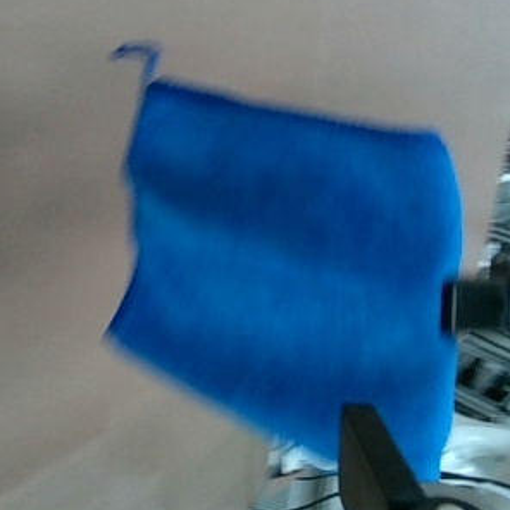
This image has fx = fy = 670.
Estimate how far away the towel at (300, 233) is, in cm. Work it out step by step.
Physical size ≈ 14.5 cm
Edge pixels: (260, 431), (324, 117)
Size in pixels = sqrt((324 - 260)^2 + (431 - 117)^2) = 320 px
Depth = focal length * physical size / size in pixels = 670 * 14.5 / 320 = 30.4 cm
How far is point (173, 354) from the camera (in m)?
0.324
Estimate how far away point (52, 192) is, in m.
0.609
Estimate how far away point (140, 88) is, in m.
0.649
